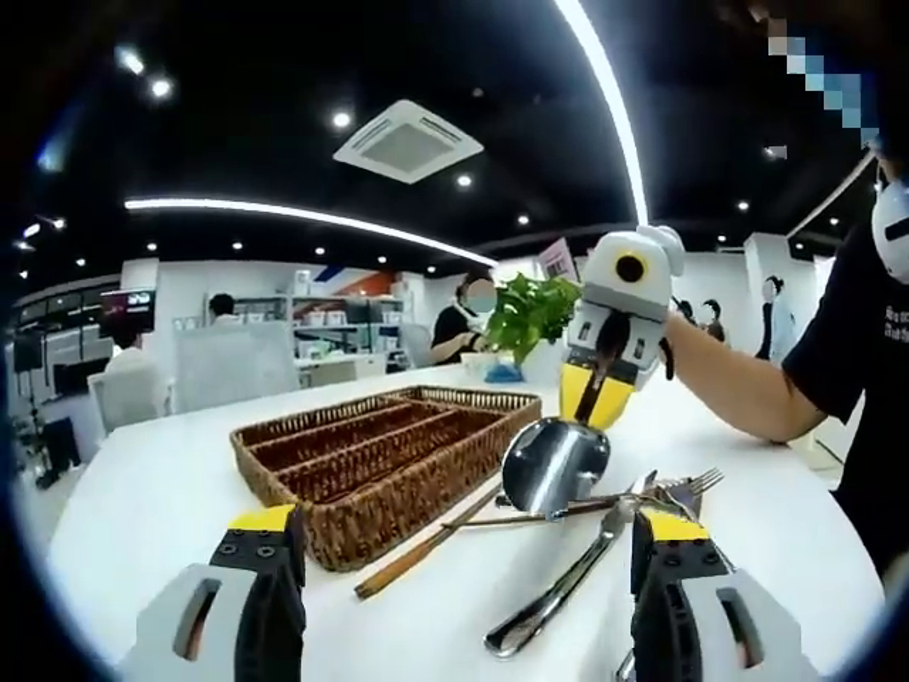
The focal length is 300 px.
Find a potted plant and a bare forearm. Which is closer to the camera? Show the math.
Potted plant: at (534, 309), depth ≈ 74.9 cm
Bare forearm: at (705, 370), depth ≈ 25.2 cm
Depths: 25.2 < 74.9
Closer: bare forearm
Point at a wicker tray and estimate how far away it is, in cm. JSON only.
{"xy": [377, 465], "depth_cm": 27.5}
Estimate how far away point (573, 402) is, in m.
0.175
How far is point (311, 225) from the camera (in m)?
3.458
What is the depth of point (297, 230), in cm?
348.5
